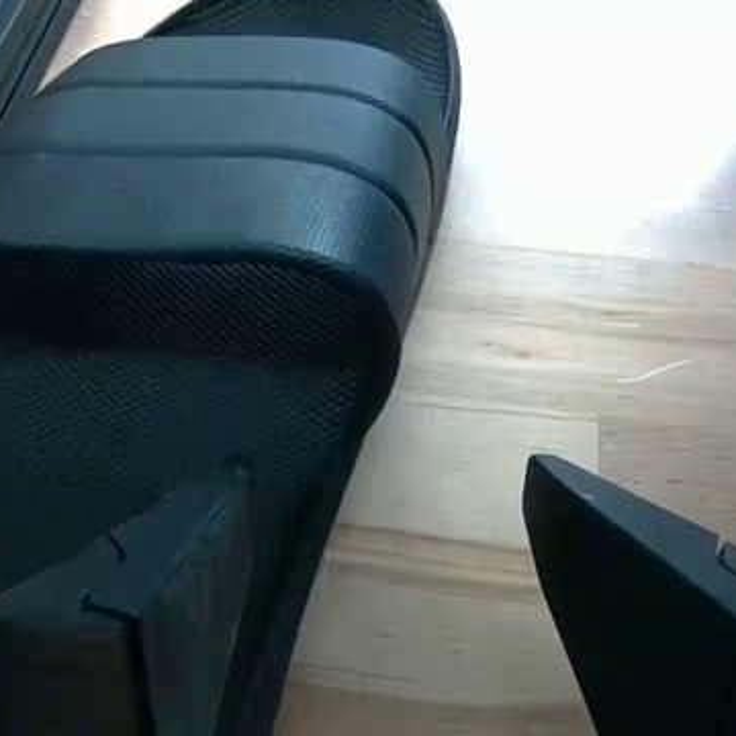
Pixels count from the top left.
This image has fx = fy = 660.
[INFO] Wrist camera up/down from the tool axis toward the black slide at (146, 283): Up
[INFO] viewer distance to the black slide at (146, 283): 5 inches
